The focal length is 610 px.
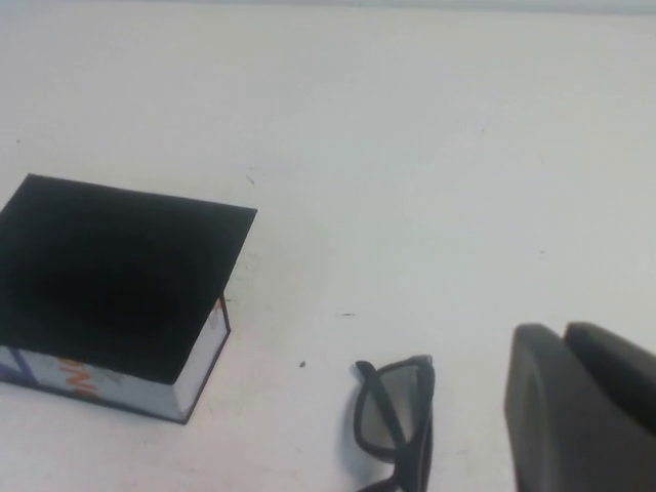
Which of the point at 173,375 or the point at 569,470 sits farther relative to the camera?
the point at 173,375

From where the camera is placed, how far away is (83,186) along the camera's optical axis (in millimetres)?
424

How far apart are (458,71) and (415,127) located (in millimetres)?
112

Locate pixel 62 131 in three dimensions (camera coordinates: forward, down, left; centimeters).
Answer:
(55.7, -10.9, 23.1)

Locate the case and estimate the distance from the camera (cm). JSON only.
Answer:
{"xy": [114, 292], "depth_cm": 36.0}

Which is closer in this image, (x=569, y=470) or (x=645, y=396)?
(x=569, y=470)

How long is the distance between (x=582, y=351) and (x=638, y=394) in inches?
0.50

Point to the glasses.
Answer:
(399, 420)

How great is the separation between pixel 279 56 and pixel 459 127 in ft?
0.707

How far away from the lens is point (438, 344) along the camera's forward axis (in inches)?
15.00

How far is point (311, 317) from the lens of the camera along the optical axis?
399 mm

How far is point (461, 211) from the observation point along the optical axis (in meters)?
0.470

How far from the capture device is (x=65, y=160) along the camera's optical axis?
0.526 metres

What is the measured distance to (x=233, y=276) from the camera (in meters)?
0.427

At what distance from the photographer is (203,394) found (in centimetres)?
35.9

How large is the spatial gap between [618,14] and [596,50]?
0.093 metres

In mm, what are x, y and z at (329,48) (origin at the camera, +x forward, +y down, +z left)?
(661, -218, -11)

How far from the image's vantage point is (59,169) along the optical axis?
1.697 ft

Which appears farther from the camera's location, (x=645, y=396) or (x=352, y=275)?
(x=352, y=275)
